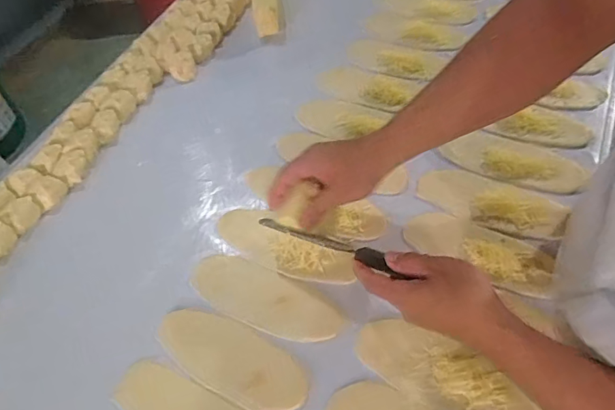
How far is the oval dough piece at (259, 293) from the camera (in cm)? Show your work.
Endpoints: (195, 267), (337, 335)
Physical span ~ 18.8 cm
Span in pixels = sqrt((337 - 195)**2 + (335 - 267)**2) = 157 px
Focal length ~ 460 px
Distance from the camera = focal length * physical span / span in pixels = 460 * 18.8 / 157 = 55.1 cm
